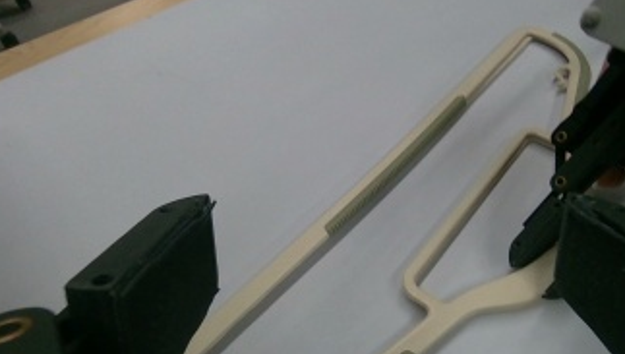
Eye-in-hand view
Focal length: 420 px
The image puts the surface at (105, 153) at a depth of 0.298 meters.
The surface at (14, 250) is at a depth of 0.247 meters.
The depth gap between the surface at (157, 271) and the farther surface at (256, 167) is 0.204 meters.
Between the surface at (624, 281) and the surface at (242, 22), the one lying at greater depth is the surface at (242, 22).
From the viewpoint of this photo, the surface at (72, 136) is 0.313 meters away.
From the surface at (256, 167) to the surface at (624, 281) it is 0.229 meters.
